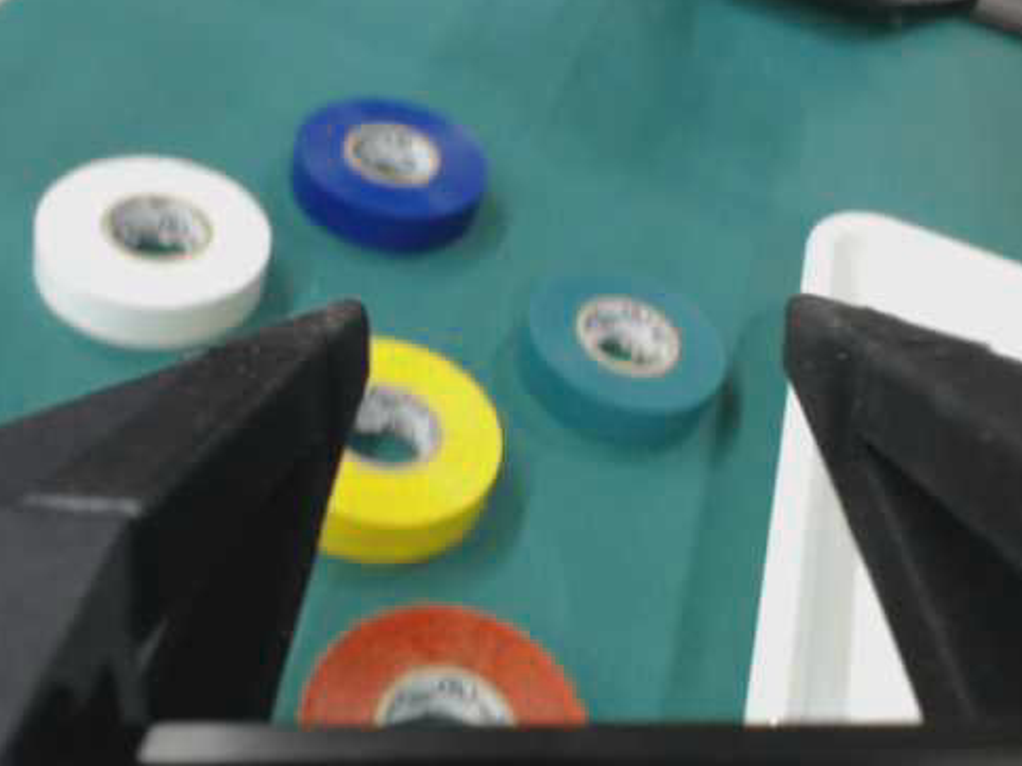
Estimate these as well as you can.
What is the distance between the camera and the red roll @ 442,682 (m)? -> 0.358
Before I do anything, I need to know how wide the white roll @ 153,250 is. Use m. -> 0.074
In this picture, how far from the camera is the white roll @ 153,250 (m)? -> 0.478
